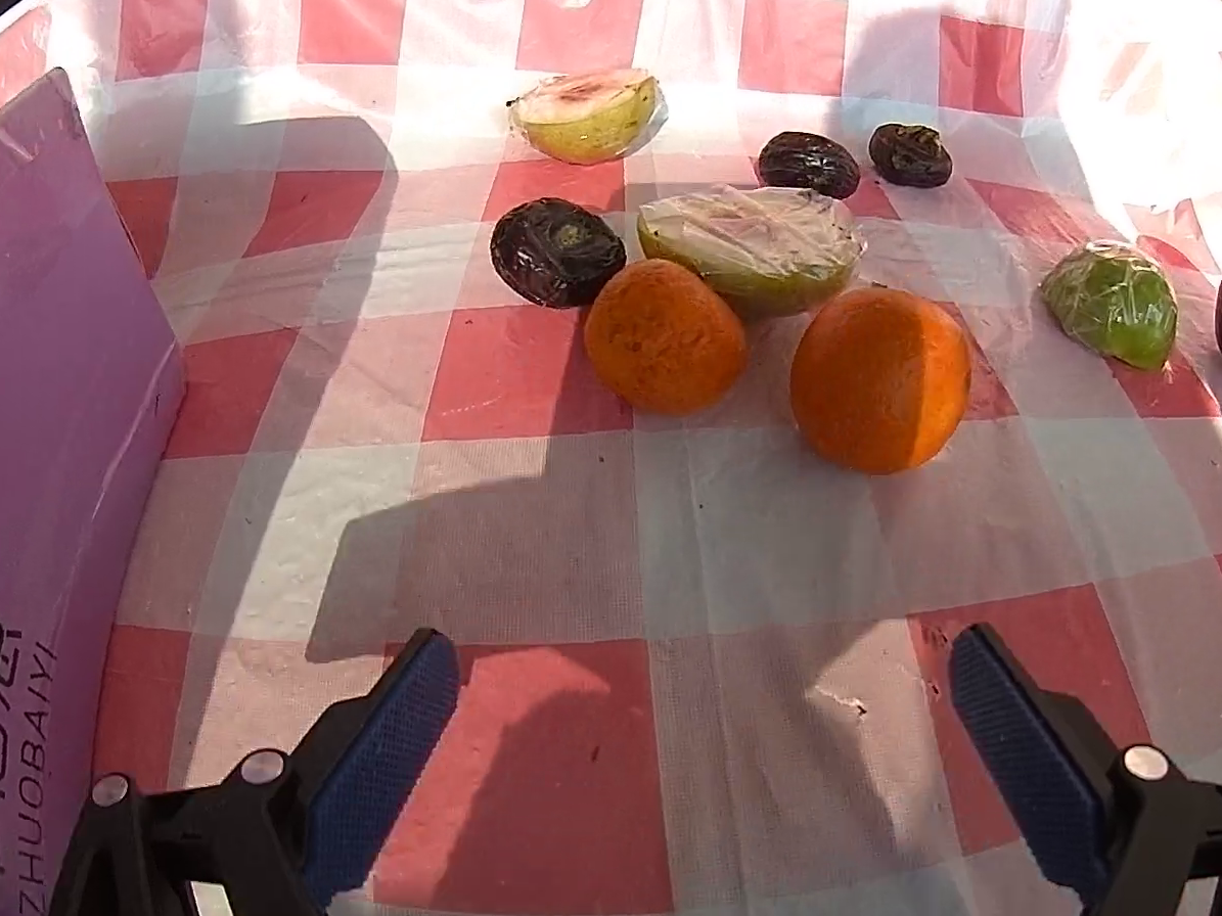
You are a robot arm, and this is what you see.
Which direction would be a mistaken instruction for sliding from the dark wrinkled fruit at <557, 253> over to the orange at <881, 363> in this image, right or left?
left
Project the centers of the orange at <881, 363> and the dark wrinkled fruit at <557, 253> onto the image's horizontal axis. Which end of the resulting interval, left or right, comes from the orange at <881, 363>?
right
